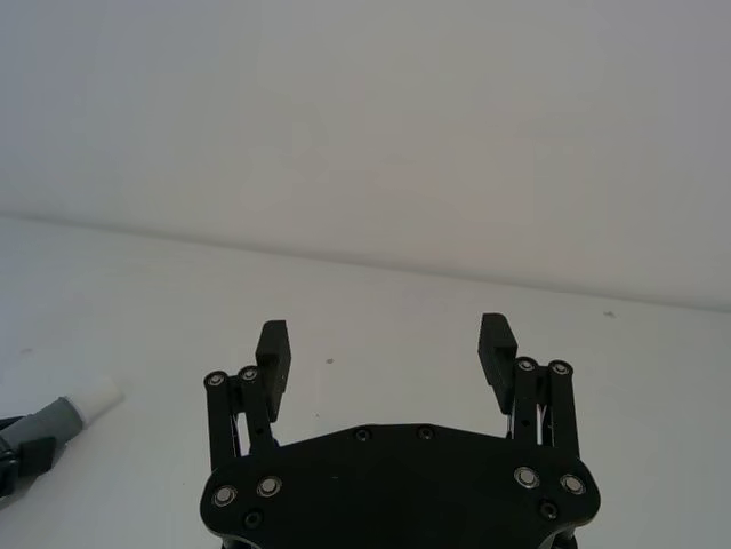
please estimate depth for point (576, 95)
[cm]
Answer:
35.7 centimeters
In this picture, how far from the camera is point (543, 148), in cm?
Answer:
38.2 centimeters
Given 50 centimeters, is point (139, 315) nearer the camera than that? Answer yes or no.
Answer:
Yes
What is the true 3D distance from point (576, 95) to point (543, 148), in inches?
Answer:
1.8 inches
